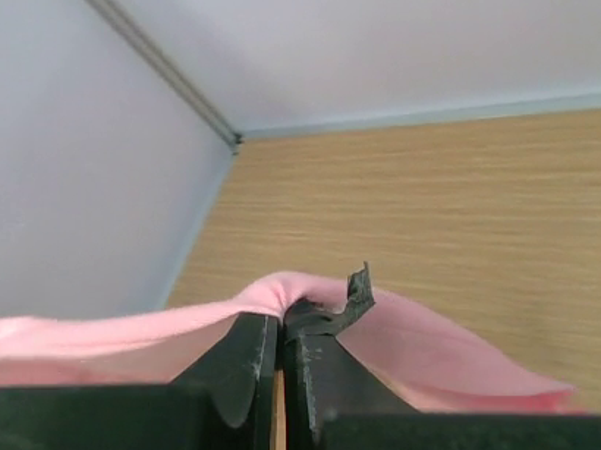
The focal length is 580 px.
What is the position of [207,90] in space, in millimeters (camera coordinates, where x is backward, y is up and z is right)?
(-1111, 260, -180)

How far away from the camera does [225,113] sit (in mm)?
1159

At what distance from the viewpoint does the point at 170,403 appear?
35 mm

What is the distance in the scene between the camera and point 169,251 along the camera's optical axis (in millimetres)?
1103

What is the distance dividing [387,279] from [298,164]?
316mm

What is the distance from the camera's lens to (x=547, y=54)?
0.755 metres

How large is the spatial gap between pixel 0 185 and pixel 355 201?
0.536 meters

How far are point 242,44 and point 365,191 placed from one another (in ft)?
1.060

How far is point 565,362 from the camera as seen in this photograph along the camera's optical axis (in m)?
0.606

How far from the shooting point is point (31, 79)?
2.893ft

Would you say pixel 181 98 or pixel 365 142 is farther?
pixel 181 98

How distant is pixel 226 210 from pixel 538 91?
1.822ft

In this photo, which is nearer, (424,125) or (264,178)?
(424,125)

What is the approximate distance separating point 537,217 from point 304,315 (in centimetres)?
66.2

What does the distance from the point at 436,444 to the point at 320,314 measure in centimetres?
9.6

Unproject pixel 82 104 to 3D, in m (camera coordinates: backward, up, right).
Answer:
(-0.952, 0.200, -0.363)

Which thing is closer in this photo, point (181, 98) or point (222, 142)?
point (181, 98)

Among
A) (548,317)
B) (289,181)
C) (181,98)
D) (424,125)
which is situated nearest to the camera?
(548,317)

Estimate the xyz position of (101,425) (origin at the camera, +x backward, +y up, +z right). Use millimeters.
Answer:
(-33, -12, -12)

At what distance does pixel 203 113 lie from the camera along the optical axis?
114.6 cm

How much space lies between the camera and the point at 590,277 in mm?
640

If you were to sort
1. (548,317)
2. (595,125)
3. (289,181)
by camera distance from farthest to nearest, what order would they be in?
(289,181) → (595,125) → (548,317)

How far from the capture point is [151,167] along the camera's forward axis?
3.496 feet
